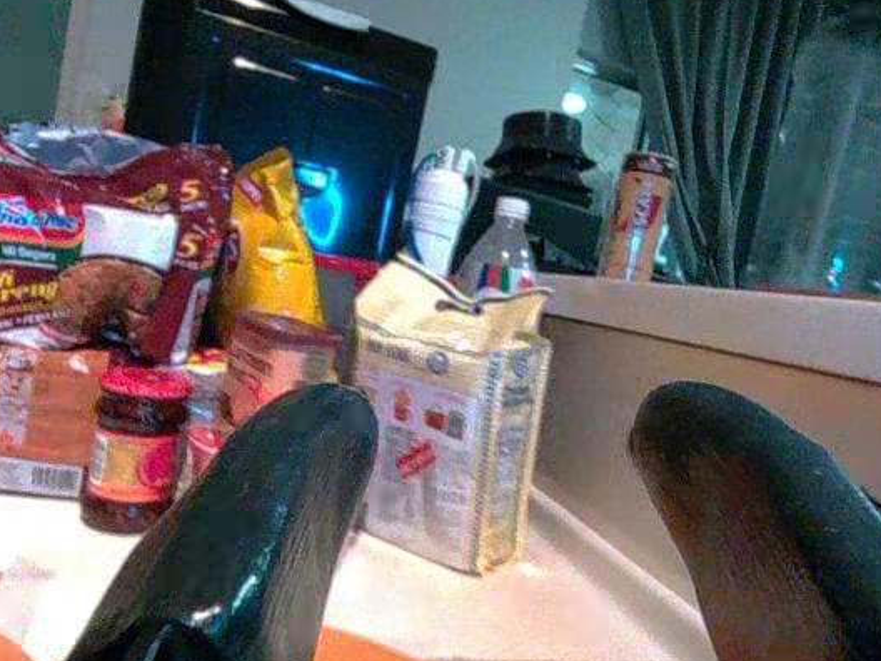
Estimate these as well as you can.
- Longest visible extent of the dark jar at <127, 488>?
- approx. 110 mm
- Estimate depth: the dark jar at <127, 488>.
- approx. 443 mm
